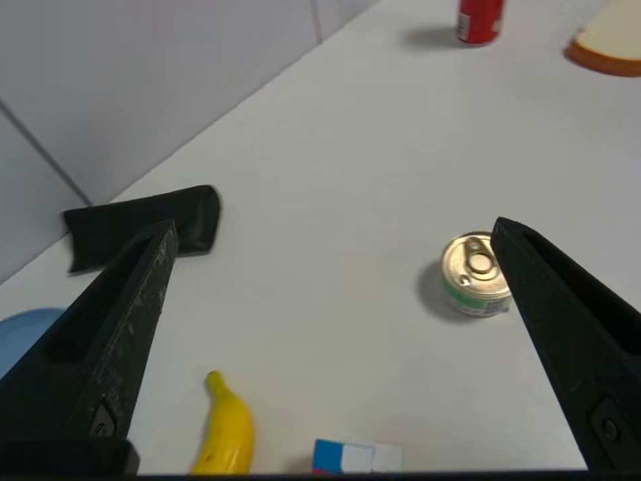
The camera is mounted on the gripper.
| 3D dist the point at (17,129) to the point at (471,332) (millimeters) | 470 |
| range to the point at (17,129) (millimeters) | 414 |
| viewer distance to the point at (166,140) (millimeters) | 547 |
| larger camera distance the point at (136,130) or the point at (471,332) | point at (136,130) |
